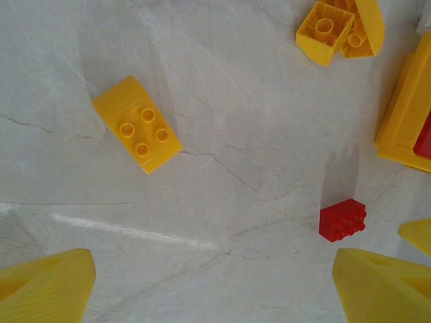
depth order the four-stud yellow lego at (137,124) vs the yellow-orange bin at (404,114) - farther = The yellow-orange bin.
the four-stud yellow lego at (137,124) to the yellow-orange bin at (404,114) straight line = 24.6 centimetres.
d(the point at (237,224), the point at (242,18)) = 17.5 centimetres.
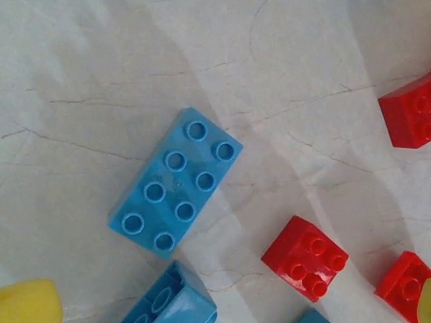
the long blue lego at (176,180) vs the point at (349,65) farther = The point at (349,65).
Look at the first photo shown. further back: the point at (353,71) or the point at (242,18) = The point at (353,71).
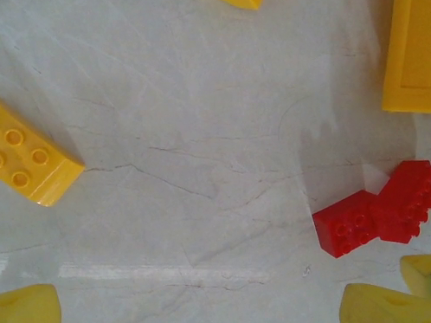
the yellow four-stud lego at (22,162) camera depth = 17.8 centimetres.
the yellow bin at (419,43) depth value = 21.9 centimetres.
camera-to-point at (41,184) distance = 18.4 centimetres.
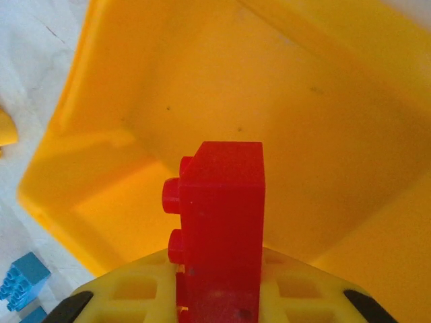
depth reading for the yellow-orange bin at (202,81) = 14.3 centimetres.
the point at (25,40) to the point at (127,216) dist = 15.9 centimetres.
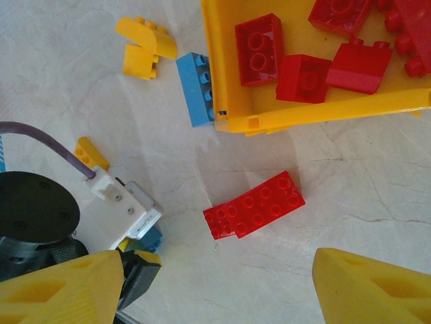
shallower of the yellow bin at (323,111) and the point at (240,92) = The yellow bin at (323,111).
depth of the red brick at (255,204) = 22.1 centimetres.
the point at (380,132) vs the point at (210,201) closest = The point at (380,132).
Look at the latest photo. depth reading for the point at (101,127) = 36.2 centimetres.
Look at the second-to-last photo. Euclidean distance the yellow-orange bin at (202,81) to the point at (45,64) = 12.4 centimetres.
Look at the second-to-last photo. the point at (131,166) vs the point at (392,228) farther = The point at (131,166).
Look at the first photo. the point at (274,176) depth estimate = 25.1 centimetres.
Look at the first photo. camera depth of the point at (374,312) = 7.2 centimetres.
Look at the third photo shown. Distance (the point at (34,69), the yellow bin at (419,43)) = 23.3 centimetres.
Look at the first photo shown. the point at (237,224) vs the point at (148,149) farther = The point at (237,224).
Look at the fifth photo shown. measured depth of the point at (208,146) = 27.5 centimetres.
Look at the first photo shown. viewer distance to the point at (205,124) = 20.8 centimetres.
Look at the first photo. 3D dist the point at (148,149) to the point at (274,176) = 13.0 centimetres.
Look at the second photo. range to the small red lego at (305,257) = 18.6 centimetres.
